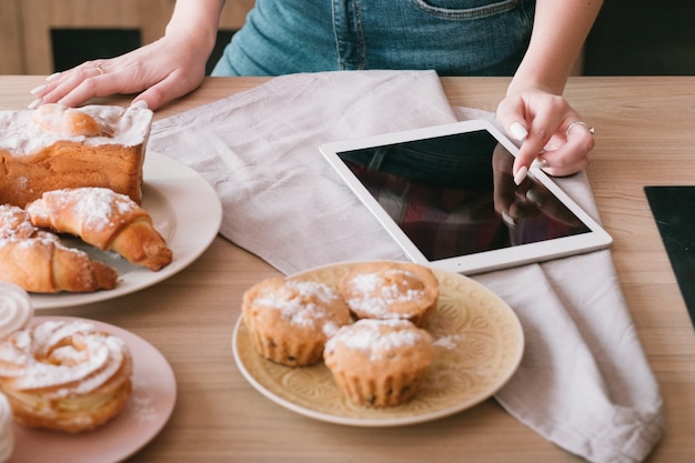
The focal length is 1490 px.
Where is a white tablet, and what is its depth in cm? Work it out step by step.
Location: (462, 198)
Endpoints: (320, 147), (608, 244)
Span in pixels = sqrt((608 - 320)**2 + (244 - 147)**2) = 304 px
True span ~ 29.1 cm
Depth = focal length * true span / span in pixels = 1490 * 29.1 / 304 = 142.6 cm
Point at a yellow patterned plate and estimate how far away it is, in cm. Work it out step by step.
Location: (445, 383)
Endpoints: (252, 385), (523, 339)
Span in pixels = sqrt((523 - 252)**2 + (385 - 339)**2) = 275 px
True span ~ 21.3 cm
Depth = focal length * true span / span in pixels = 1490 * 21.3 / 275 = 115.4 cm
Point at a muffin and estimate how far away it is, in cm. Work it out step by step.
Location: (380, 361)
Endpoints: (325, 364), (433, 356)
Span in pixels = sqrt((433 - 325)**2 + (364 - 356)**2) = 108 px
True span ~ 8.0 cm
Depth = focal length * true span / span in pixels = 1490 * 8.0 / 108 = 110.4 cm
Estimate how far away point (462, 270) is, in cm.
129.7
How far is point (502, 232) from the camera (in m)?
1.361
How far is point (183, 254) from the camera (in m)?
1.302
